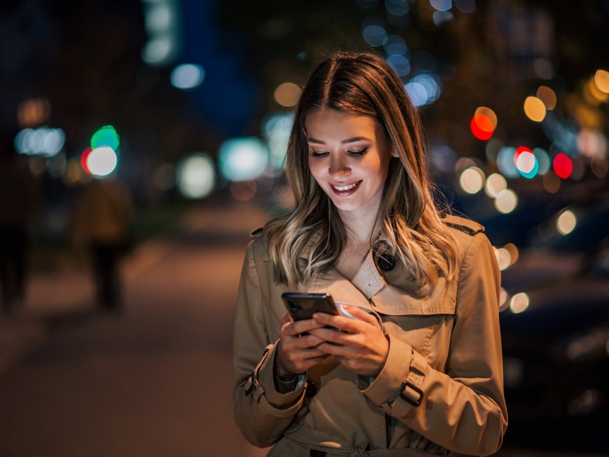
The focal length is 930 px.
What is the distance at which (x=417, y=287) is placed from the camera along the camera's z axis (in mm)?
2558

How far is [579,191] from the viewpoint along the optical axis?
1346 centimetres

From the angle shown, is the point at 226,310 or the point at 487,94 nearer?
the point at 226,310

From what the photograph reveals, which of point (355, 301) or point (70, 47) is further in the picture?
point (70, 47)

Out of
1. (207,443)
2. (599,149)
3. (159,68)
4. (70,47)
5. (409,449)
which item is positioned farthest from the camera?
(159,68)

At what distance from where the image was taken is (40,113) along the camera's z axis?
892 inches

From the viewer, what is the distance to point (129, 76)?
4155cm

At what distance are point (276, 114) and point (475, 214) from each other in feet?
42.7

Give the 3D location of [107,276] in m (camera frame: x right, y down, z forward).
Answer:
(-3.14, 0.77, 14.82)

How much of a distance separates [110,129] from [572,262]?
20012 mm

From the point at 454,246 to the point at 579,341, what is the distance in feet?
15.9

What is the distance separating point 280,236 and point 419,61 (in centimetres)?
2586

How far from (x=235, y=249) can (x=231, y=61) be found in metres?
6.22

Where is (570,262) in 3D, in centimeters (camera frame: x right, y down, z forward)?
(275, 35, 962)

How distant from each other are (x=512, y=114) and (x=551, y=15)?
4336 mm

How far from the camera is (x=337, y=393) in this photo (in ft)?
8.42

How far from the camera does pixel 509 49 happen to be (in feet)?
70.3

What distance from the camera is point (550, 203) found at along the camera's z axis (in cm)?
1336

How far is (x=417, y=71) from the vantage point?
26.6 meters

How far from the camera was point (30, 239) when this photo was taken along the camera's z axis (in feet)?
93.5

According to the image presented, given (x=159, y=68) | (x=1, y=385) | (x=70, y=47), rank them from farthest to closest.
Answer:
1. (x=159, y=68)
2. (x=70, y=47)
3. (x=1, y=385)

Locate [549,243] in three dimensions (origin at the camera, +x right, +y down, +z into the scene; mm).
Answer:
(2767, 168, 10531)
